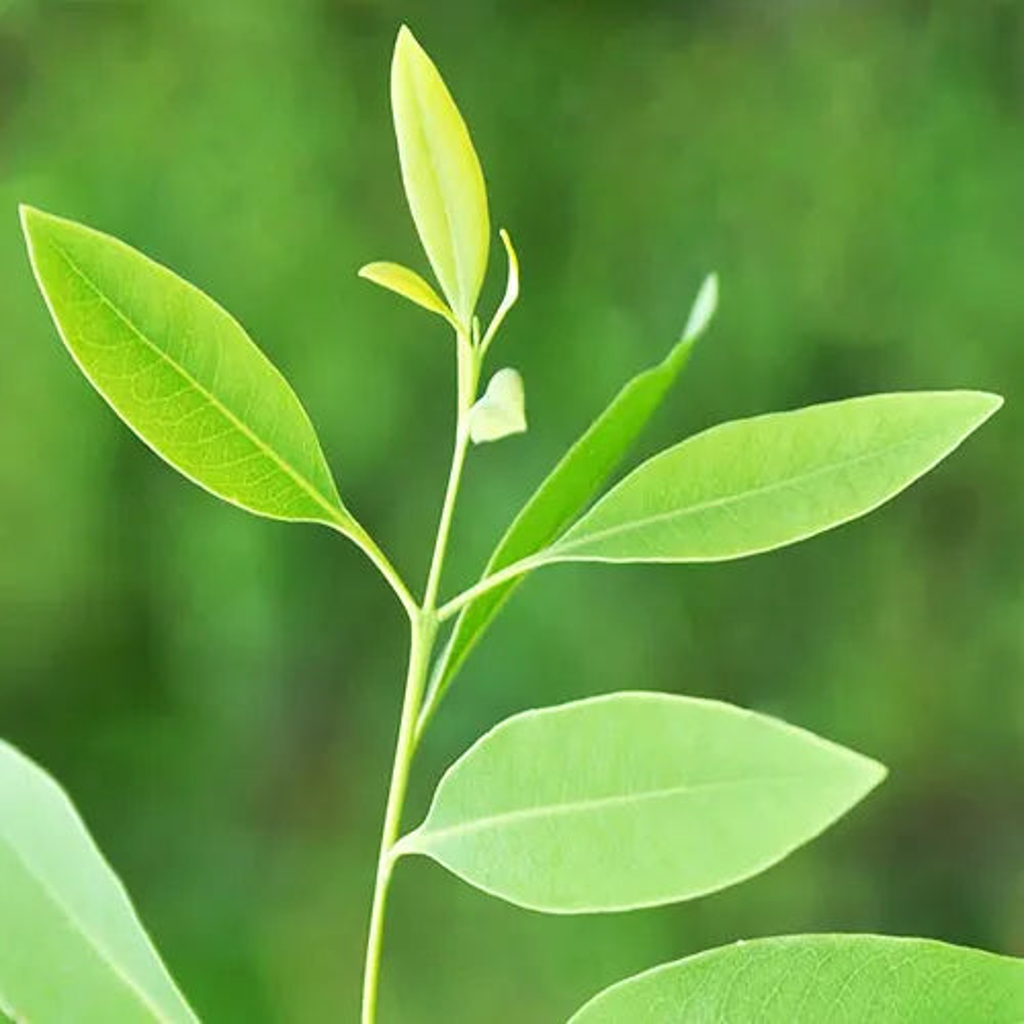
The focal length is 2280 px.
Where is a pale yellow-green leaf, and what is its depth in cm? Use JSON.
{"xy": [441, 177], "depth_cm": 24.1}
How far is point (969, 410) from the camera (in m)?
0.235
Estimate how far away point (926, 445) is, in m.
0.237
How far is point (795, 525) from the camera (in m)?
0.238
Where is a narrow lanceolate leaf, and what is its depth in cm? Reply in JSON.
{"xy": [633, 803], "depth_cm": 22.4}
